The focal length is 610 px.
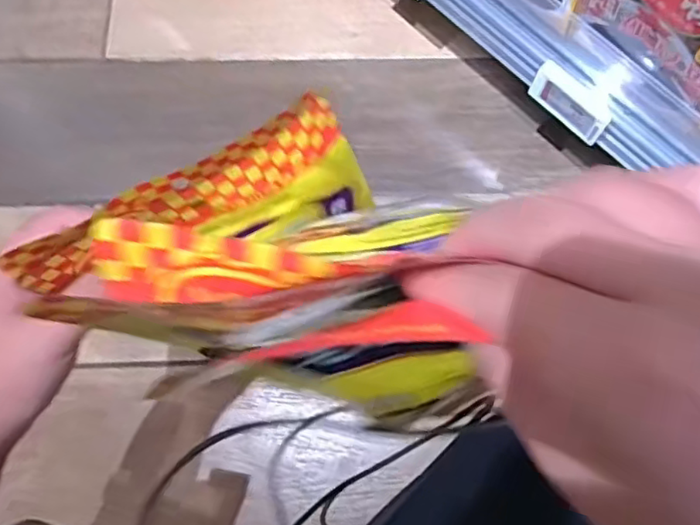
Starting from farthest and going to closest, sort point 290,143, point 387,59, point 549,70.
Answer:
point 387,59, point 549,70, point 290,143

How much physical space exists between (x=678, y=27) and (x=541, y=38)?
0.446 feet

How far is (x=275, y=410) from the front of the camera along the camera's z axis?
0.556 m

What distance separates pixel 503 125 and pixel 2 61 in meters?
0.500

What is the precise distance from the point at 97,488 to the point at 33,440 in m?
0.068

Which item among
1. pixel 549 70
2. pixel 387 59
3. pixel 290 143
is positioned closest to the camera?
pixel 290 143

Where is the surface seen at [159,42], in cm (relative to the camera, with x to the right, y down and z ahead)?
(-18.9, -22.7, 64.9)

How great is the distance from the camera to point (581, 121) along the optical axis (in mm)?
458

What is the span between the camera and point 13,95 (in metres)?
0.655

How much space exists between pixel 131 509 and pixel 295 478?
139 millimetres

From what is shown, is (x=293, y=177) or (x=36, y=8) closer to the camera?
(x=293, y=177)

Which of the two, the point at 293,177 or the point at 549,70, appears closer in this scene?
the point at 293,177

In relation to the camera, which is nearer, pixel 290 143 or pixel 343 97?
pixel 290 143

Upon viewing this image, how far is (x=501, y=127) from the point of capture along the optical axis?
1.933 feet

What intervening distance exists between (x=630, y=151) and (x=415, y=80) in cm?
23.2

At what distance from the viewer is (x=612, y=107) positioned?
439 millimetres

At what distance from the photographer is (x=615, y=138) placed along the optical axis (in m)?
0.458

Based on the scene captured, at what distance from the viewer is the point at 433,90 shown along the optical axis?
58.9 centimetres

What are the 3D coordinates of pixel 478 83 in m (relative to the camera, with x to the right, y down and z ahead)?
(0.132, -0.181, 0.592)

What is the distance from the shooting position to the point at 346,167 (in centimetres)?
38.8

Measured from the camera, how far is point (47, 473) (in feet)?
1.859

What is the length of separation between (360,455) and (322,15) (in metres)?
0.435

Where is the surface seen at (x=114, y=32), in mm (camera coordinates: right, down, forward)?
(-234, -236, 655)
